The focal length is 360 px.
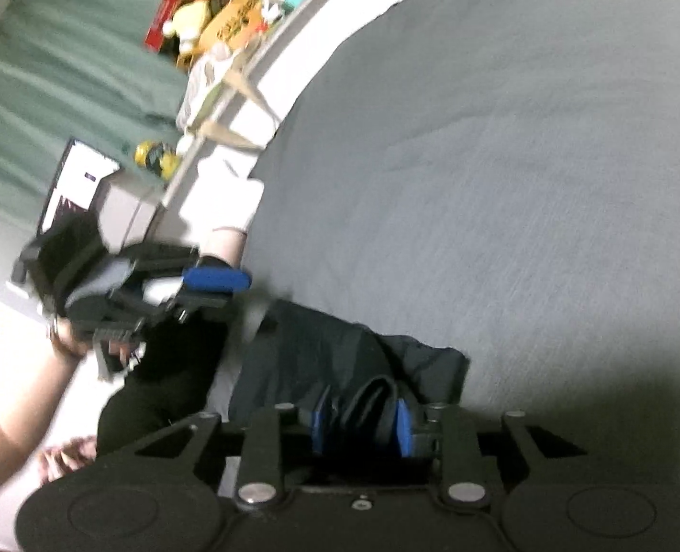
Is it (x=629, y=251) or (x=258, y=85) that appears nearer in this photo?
(x=629, y=251)

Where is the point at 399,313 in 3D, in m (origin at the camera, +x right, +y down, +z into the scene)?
(0.036, 0.022, 0.211)

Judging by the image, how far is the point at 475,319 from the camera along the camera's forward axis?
0.540 feet

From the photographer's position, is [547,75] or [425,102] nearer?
[547,75]

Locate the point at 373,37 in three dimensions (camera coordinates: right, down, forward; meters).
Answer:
(0.054, -0.450, 0.551)

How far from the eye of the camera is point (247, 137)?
77.2 cm

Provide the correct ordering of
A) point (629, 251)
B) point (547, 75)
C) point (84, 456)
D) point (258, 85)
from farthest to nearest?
1. point (258, 85)
2. point (84, 456)
3. point (547, 75)
4. point (629, 251)

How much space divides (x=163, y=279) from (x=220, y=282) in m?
0.092

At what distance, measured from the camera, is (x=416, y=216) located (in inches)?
9.36

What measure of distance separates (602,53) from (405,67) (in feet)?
0.864

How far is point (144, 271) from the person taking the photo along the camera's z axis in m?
0.290

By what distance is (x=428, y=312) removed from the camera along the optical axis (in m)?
0.193

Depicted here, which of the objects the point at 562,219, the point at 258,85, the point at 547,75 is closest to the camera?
the point at 562,219

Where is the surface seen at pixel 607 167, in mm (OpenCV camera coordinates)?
(128, -57, 131)

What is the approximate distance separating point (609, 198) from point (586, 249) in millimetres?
29

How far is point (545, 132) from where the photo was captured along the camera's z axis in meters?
0.171

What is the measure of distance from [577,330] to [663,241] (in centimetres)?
5.5

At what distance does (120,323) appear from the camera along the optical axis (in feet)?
0.750

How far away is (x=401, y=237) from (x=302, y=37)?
78.9 centimetres

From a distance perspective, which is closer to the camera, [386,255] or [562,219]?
[562,219]

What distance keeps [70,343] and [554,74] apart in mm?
515

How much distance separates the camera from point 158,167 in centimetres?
72.3

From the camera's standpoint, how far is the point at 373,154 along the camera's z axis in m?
0.333
